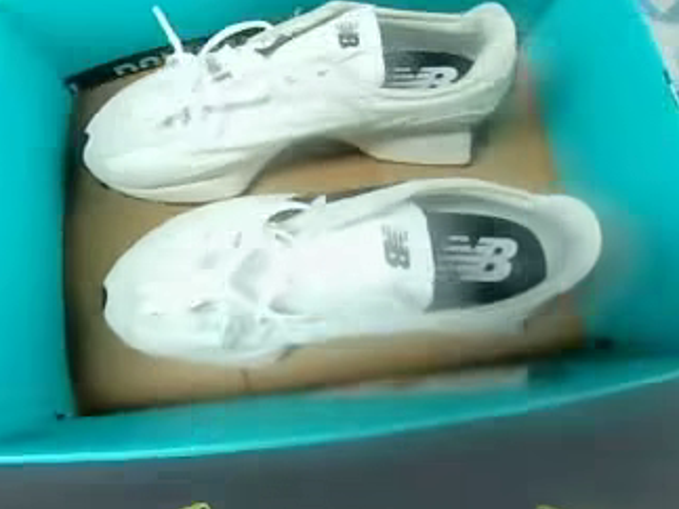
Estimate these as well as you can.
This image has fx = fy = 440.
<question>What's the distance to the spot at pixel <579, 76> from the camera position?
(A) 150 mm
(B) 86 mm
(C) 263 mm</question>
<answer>(C)</answer>
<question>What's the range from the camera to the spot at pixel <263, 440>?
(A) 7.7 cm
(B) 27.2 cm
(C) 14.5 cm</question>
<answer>(C)</answer>
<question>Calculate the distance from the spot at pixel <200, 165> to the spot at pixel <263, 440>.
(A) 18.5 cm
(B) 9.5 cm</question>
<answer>(A)</answer>
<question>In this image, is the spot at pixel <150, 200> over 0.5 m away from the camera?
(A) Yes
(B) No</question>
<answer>(B)</answer>
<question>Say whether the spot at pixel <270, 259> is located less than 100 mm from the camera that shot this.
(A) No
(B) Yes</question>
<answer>(A)</answer>
